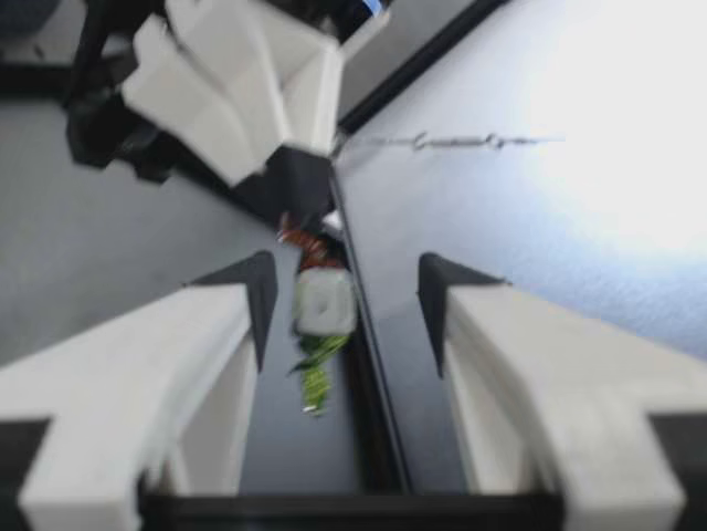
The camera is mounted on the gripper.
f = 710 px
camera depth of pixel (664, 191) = 52.6 centimeters
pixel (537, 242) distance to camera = 60.4 centimeters
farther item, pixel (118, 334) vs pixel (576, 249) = Pixel (576, 249)
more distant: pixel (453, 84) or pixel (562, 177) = Pixel (453, 84)
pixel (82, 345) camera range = 7.6 centimeters
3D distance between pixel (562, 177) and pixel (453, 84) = 23.1 centimeters
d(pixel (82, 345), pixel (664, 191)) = 52.7 centimeters
